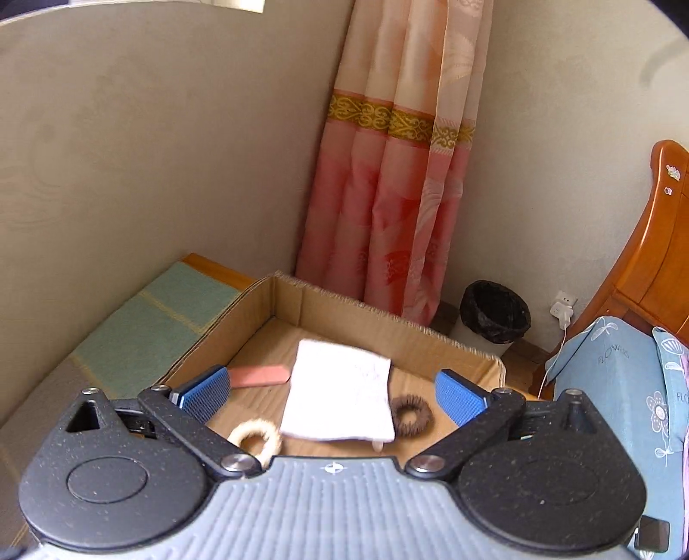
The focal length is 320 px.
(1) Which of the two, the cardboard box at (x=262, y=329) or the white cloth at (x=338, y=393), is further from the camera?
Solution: cardboard box
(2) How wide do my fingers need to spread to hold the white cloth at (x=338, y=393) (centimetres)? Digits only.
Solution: 9.0
